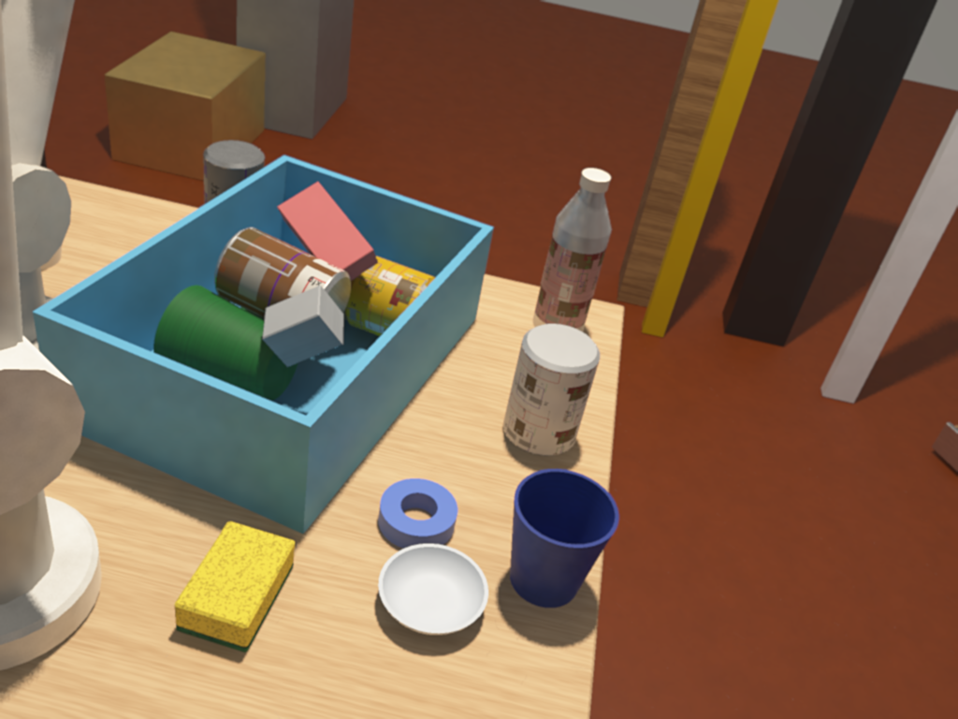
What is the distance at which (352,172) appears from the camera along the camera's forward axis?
9.829 ft

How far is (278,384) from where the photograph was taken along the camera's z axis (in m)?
0.858

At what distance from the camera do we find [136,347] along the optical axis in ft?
2.412

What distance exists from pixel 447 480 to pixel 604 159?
9.003ft

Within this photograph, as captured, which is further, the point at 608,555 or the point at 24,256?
the point at 608,555

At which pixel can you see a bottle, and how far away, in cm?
(575, 255), 98.6 cm

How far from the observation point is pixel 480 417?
3.023 ft

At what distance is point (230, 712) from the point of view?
0.631m

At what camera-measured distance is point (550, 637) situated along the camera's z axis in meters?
0.723

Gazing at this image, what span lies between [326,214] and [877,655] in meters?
1.416

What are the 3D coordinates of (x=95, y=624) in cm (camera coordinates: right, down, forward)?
(-27.9, 19.3, 66.8)

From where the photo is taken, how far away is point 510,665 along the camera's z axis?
696mm

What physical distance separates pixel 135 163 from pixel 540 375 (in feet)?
7.659

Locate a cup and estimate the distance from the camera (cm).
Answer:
(221, 343), 82.7 cm

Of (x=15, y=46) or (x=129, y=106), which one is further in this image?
(x=129, y=106)

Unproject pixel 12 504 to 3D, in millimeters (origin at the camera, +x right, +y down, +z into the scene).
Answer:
(-288, 89, 567)

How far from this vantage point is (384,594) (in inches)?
27.94

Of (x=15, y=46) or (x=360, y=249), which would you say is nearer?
(x=15, y=46)

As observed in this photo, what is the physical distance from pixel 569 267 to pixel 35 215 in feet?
1.713
